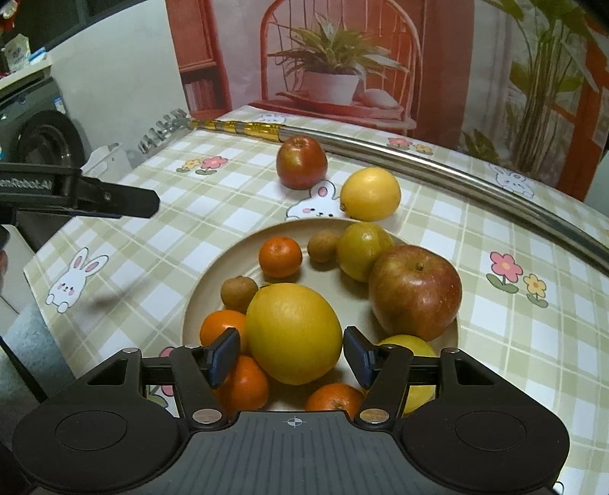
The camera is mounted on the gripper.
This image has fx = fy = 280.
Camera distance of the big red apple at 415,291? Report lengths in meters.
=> About 0.155 m.
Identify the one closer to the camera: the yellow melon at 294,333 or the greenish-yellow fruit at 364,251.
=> Closer: the yellow melon
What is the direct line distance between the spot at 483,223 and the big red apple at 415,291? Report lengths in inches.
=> Roughly 7.9 in.
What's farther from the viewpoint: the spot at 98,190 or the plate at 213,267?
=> The plate at 213,267 is the farther one.
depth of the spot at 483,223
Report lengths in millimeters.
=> 273 mm, roughly.
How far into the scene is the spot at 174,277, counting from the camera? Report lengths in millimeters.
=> It's about 258 mm away.
